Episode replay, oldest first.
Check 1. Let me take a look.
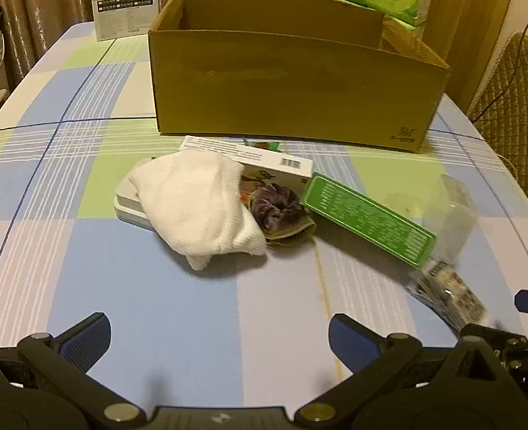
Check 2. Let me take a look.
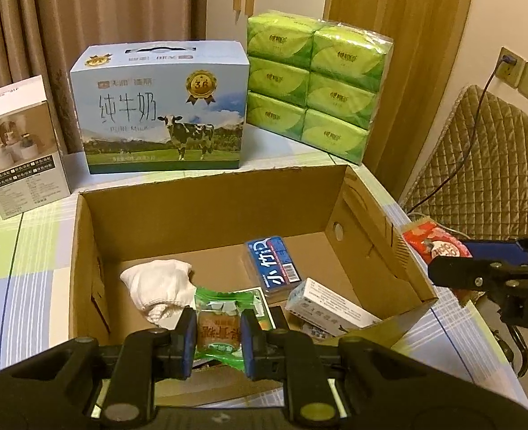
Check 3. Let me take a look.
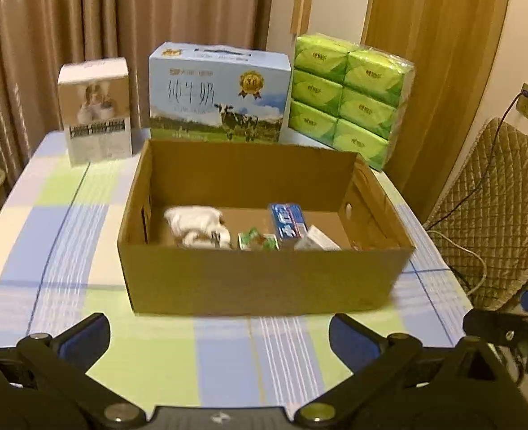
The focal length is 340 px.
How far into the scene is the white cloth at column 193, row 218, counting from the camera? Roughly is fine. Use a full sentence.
The white cloth at column 193, row 218 lies at roughly 471 mm from the camera.
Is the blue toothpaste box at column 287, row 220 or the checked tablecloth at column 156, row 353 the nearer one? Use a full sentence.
Between the blue toothpaste box at column 287, row 220 and the checked tablecloth at column 156, row 353, the lens is nearest to the checked tablecloth.
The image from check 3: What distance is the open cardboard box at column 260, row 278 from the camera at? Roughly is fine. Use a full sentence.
From where the picture was taken, the open cardboard box at column 260, row 278 is about 365 mm away.
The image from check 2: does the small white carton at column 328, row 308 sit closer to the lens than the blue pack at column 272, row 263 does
yes
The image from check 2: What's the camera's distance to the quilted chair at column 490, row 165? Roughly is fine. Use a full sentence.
In camera coordinates, the quilted chair at column 490, row 165 has a depth of 758 mm.
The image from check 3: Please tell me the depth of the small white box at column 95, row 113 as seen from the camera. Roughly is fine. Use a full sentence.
The camera is separated from the small white box at column 95, row 113 by 554 mm.
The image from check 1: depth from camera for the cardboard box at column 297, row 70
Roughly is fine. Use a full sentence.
The cardboard box at column 297, row 70 lies at roughly 325 mm from the camera.
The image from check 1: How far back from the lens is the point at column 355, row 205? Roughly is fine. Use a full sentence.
Seen from the camera, the point at column 355, row 205 lies at a depth of 265 mm.
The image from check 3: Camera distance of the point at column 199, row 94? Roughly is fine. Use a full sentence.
The point at column 199, row 94 sits 627 mm from the camera.
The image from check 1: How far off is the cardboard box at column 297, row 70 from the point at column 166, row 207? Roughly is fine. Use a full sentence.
The point at column 166, row 207 and the cardboard box at column 297, row 70 sit about 199 mm from each other.
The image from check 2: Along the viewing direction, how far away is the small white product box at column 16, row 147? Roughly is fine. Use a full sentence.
The distance from the camera to the small white product box at column 16, row 147 comes out to 386 mm.
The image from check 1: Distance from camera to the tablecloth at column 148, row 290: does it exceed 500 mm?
no
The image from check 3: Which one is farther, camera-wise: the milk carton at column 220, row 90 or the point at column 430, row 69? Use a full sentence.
Of the milk carton at column 220, row 90 and the point at column 430, row 69, the one farther from the camera is the point at column 430, row 69.
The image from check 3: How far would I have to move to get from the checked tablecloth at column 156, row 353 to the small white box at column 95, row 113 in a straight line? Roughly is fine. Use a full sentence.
The estimated distance from the small white box at column 95, row 113 to the checked tablecloth at column 156, row 353 is 452 mm.
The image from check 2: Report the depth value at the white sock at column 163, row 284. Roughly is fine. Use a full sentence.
The white sock at column 163, row 284 appears at a camera distance of 359 mm.
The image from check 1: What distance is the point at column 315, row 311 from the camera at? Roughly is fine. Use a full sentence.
Measured from the camera, the point at column 315, row 311 is 254 mm away.
